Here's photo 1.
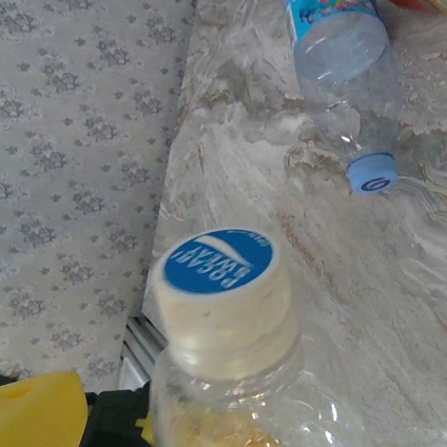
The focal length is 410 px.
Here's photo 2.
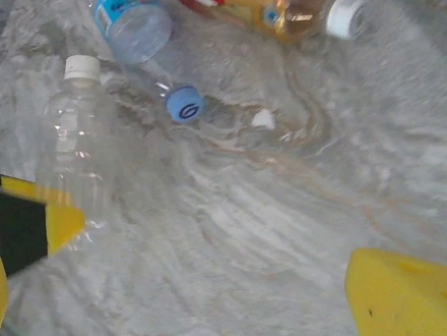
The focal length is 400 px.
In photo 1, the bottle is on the right.
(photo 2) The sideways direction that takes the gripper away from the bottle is right.
